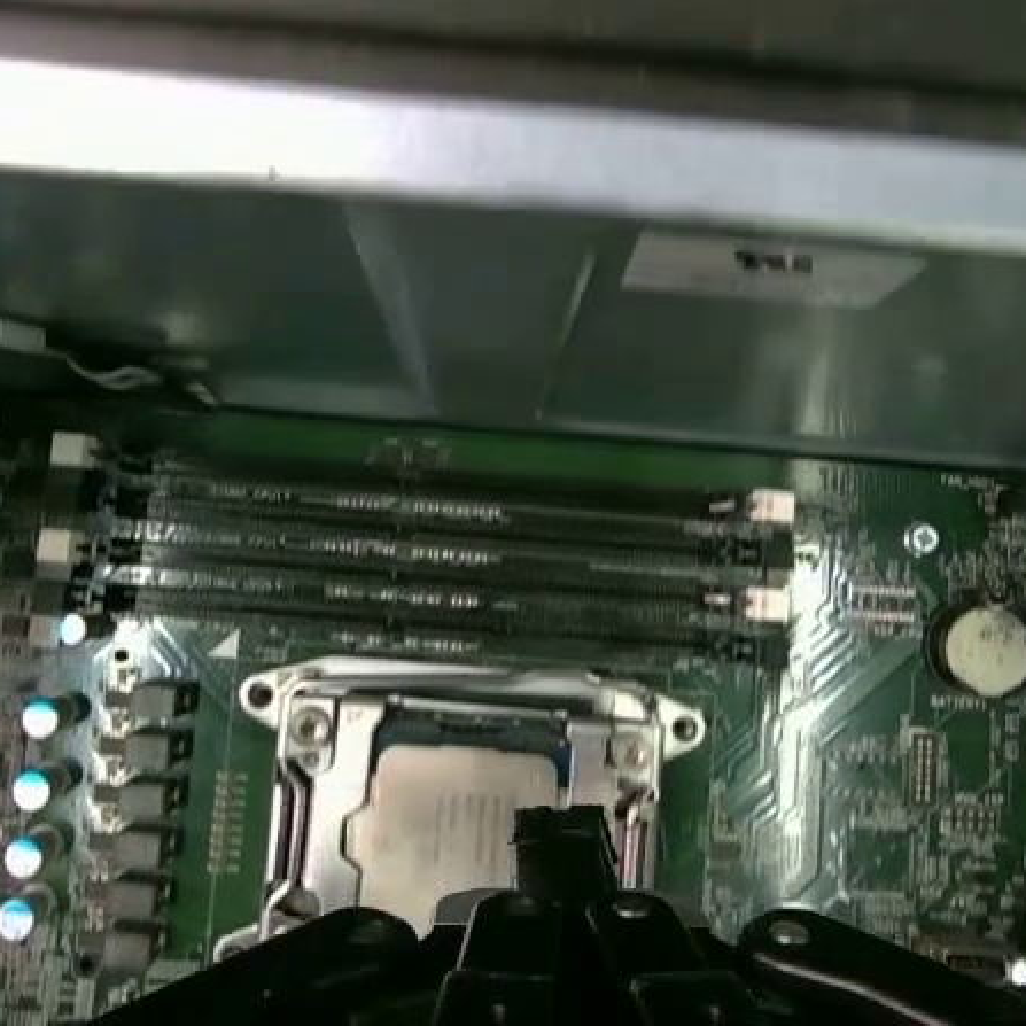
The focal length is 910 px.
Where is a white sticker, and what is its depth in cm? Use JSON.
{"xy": [774, 269], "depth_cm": 9.9}
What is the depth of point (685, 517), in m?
0.206
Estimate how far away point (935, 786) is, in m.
0.204
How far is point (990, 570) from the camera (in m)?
0.210
